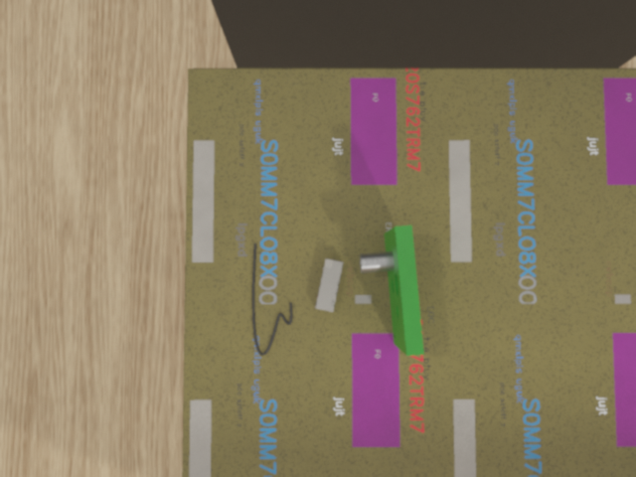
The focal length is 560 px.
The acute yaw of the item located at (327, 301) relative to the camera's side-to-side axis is 78 degrees.
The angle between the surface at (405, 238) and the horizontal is 0 degrees.
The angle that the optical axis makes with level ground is 86 degrees.
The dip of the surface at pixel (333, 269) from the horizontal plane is 0 degrees.
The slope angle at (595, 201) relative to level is 0 degrees.
